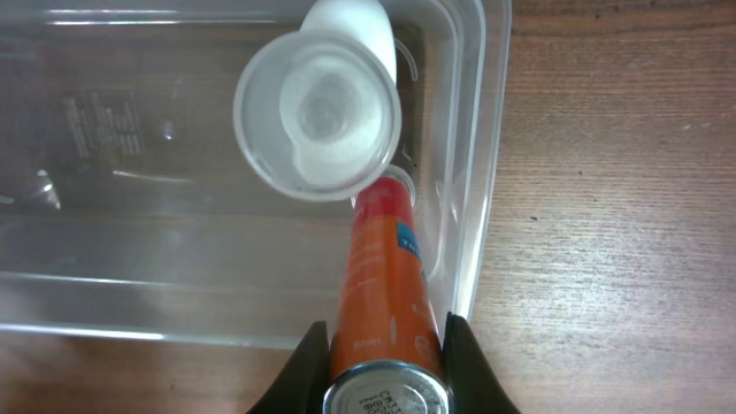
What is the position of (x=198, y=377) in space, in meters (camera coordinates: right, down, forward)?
(-0.132, 0.137, 0.294)

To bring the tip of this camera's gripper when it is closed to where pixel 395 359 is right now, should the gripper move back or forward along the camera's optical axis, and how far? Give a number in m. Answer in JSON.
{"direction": "back", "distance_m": 0.023}

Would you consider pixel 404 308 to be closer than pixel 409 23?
Yes

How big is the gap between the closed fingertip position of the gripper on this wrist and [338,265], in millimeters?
151

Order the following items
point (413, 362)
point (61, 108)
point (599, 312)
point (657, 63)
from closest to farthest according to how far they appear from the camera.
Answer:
point (413, 362) → point (657, 63) → point (61, 108) → point (599, 312)

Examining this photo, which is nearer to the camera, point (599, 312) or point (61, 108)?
point (61, 108)

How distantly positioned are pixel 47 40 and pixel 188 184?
106 millimetres

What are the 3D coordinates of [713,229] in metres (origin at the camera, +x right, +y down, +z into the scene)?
(0.205, 0.014, 0.217)

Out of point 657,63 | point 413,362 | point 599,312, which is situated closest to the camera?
point 413,362

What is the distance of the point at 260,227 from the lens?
0.24 metres

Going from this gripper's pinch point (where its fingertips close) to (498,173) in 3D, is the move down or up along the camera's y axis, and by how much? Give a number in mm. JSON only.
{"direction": "up", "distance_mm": 54}

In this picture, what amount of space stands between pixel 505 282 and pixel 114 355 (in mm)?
301

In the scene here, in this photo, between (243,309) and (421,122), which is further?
(243,309)

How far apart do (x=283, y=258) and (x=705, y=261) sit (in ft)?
0.86

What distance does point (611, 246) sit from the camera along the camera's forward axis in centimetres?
22.6

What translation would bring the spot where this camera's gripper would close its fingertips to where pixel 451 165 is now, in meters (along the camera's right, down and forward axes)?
(0.050, -0.058, 0.120)

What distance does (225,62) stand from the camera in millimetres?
203

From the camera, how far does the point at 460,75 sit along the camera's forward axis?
7.78 inches

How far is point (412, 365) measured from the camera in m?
0.07

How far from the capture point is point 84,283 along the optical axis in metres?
0.27

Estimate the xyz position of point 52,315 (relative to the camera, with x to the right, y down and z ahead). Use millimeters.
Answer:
(-238, 84, 282)

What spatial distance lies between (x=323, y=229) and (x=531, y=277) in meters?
0.14

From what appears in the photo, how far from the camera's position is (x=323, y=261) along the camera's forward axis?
245 millimetres

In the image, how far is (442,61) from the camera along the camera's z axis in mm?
195

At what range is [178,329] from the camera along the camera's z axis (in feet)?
0.91

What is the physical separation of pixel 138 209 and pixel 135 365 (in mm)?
139
